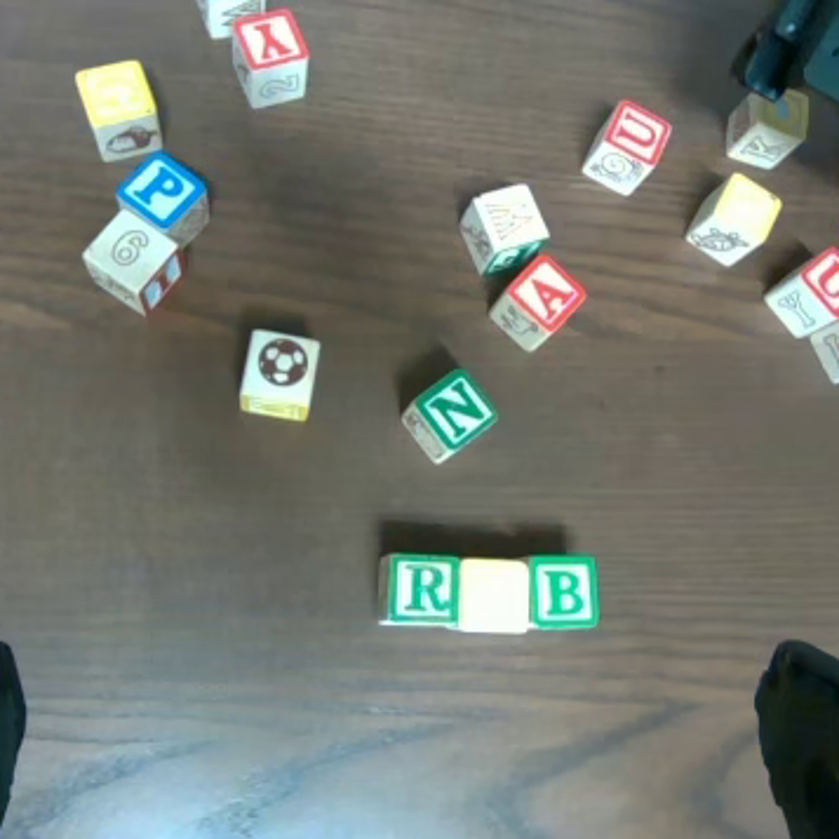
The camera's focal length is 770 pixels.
Taking image rows numbered from the bottom, is the row of the block located at 113,85 minus the row of the red-faced cube located at 814,297 negative or positive?
positive
Turned a quarter turn clockwise, would the red-faced cube located at 814,297 sit above the block located at 113,85 in the picture?
no
If a scanner bar swept this photo starting at its right side, which would it pass over sooner, the block located at 113,85 or the red-faced cube located at 814,297?
the red-faced cube
